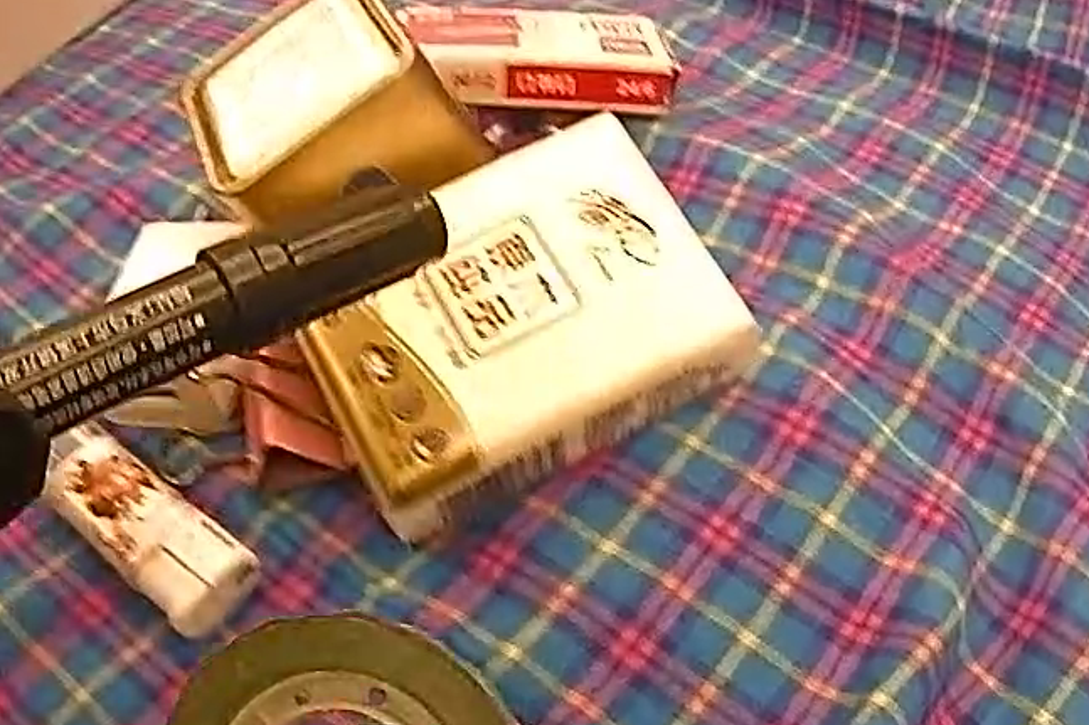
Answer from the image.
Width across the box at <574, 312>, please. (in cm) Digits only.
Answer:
7.2
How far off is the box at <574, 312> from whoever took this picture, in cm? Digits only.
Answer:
17.7
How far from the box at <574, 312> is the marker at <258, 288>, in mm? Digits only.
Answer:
66
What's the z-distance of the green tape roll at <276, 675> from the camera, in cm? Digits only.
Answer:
12.5
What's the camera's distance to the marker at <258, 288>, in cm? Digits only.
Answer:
13.0
